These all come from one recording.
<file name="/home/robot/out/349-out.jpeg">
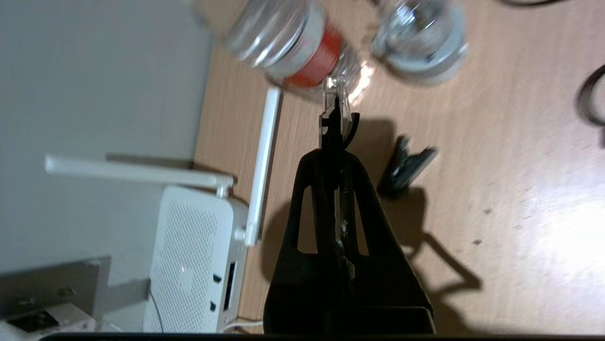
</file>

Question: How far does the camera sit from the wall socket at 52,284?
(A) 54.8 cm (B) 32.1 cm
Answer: B

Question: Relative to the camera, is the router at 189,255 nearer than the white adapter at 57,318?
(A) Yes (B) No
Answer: B

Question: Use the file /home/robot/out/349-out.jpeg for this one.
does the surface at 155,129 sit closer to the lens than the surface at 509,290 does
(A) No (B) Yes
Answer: A

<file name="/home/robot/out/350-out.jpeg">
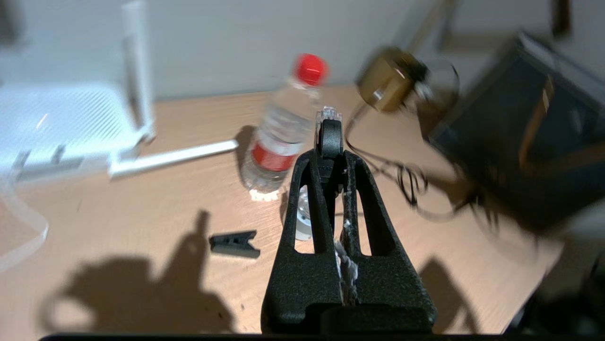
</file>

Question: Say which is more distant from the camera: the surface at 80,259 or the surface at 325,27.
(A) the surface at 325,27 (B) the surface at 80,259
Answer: A

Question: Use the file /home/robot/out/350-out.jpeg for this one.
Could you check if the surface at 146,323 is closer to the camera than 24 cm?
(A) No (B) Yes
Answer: A

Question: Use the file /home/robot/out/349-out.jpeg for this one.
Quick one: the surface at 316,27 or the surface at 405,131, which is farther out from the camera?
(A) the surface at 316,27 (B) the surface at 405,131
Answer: B

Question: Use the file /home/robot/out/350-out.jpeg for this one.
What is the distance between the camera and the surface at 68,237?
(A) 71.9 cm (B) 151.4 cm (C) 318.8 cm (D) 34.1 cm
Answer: D

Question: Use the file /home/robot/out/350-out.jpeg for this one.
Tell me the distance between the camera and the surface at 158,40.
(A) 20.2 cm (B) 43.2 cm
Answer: B

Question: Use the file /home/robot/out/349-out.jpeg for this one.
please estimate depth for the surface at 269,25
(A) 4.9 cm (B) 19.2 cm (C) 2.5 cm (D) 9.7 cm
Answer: B

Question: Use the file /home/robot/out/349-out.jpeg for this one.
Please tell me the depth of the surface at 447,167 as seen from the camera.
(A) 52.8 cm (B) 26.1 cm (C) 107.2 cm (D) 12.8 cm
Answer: B

